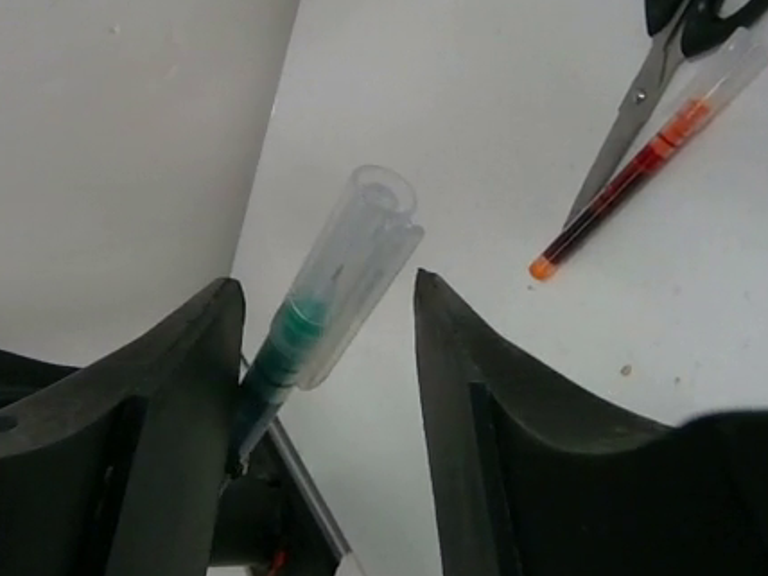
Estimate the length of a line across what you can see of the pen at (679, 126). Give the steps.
True size ~ 13.6 cm
Edges: (538, 279), (756, 43)
Apparent size = sqrt((756 - 538)**2 + (279 - 43)**2) = 321 px
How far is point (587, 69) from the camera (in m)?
0.34
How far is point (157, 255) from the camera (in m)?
0.78
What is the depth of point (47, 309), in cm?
75.1
